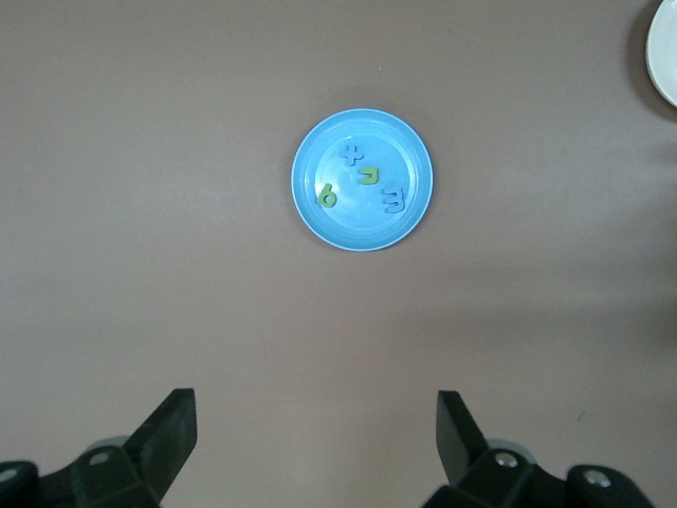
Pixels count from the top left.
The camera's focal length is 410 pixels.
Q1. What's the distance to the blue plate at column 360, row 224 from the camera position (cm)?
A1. 60.3

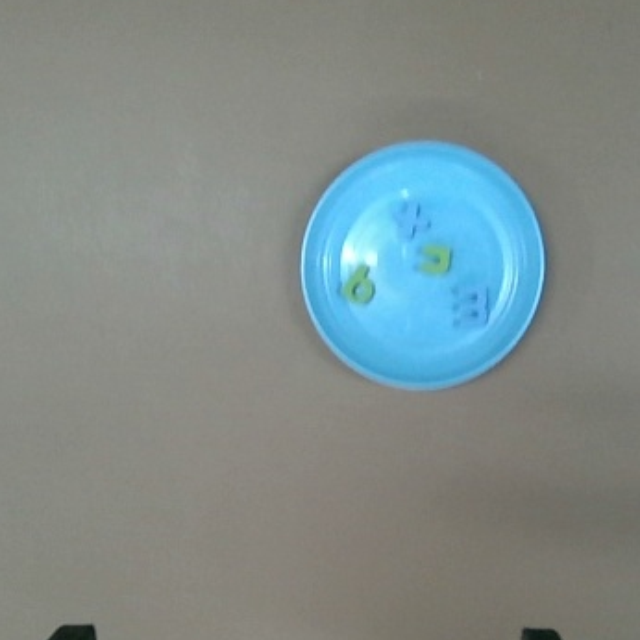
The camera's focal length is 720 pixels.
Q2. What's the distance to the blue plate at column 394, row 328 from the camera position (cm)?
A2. 61.8

